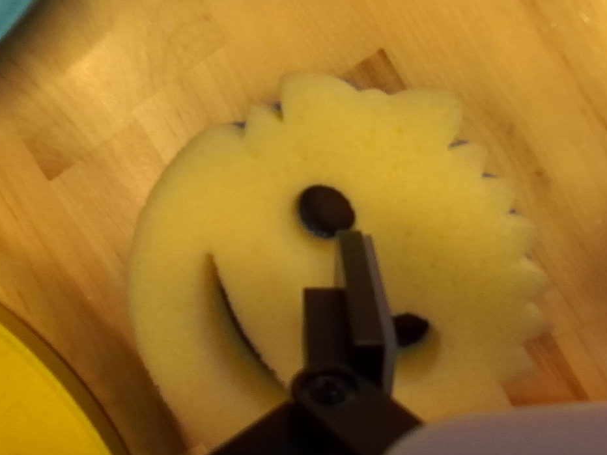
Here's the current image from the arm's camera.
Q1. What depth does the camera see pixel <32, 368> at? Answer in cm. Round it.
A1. 22 centimeters

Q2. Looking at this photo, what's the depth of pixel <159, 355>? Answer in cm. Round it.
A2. 17 centimeters

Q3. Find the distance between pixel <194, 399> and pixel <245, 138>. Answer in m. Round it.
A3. 0.07 meters

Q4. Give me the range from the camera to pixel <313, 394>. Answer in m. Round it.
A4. 0.10 meters

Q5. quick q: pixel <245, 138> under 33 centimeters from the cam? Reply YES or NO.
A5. YES

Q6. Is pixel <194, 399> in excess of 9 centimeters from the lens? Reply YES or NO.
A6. YES

